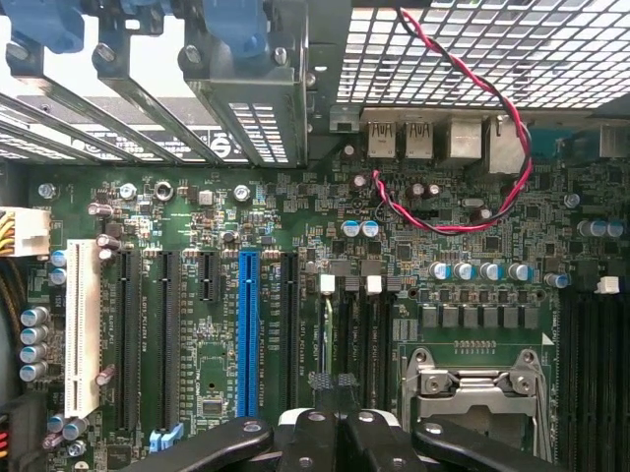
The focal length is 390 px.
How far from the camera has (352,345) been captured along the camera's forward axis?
0.648 ft

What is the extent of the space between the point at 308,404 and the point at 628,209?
7.71 inches

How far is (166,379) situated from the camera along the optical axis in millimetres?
193

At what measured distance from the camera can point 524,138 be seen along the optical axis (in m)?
0.099

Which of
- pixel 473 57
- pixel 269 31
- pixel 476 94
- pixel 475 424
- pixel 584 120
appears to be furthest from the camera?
pixel 475 424

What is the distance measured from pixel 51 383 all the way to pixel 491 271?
23.0cm

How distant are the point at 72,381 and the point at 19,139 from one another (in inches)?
4.42

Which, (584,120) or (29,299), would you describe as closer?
(584,120)

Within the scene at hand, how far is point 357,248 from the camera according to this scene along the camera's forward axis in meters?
0.199

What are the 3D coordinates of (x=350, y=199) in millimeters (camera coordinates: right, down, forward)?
(19, -21, 200)

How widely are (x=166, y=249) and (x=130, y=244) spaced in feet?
0.062

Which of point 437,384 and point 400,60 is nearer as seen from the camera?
point 400,60

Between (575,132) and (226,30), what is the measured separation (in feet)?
0.590

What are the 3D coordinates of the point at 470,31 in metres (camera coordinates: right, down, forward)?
(0.042, -0.056, 0.104)

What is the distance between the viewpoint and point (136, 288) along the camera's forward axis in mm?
193

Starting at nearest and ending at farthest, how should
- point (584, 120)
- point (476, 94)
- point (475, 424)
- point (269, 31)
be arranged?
point (269, 31), point (476, 94), point (584, 120), point (475, 424)

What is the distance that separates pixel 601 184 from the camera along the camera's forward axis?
201mm

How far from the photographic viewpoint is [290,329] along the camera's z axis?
0.195 m

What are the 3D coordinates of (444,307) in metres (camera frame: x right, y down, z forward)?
(0.066, 0.034, 0.196)

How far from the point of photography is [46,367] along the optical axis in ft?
0.644

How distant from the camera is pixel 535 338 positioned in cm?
20.0

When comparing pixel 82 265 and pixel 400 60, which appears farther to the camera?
pixel 82 265
